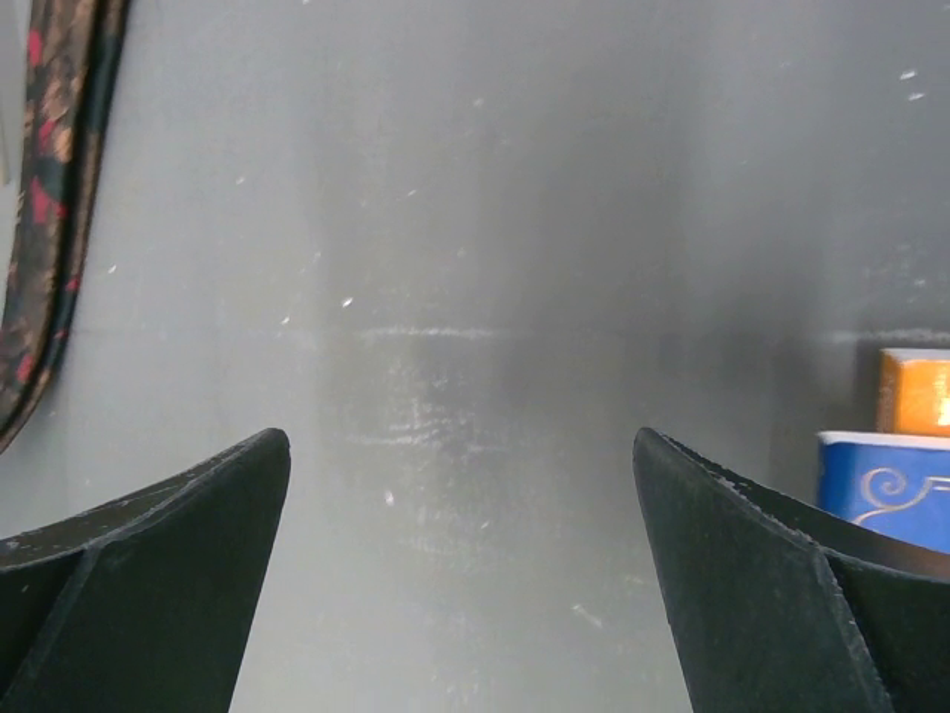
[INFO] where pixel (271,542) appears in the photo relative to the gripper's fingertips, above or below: below
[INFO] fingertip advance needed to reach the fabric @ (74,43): 7in
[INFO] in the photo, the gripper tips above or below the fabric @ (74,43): below
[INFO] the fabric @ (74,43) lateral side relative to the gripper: left
